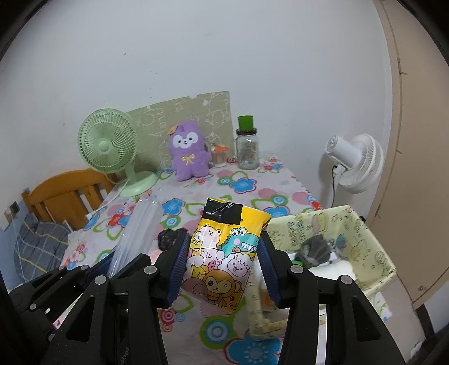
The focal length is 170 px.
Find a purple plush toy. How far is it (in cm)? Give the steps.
Position in the image: (190, 160)
Edge pixels: (170, 153), (204, 146)
Size in pixels = sqrt((204 - 170)**2 + (153 - 146)**2) = 35 px
Physical size ~ 12.6 cm
Depth = focal length * physical size / size in pixels = 170 * 12.6 / 35 = 61.2 cm
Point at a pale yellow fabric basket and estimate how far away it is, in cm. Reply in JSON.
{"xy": [306, 227], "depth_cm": 25.3}
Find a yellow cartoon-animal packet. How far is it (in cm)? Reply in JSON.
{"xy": [225, 240], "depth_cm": 11.4}
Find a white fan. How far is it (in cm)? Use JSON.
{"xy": [359, 159], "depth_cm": 56.9}
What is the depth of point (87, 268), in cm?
9.5
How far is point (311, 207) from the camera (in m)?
0.40
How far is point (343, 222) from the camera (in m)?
0.25
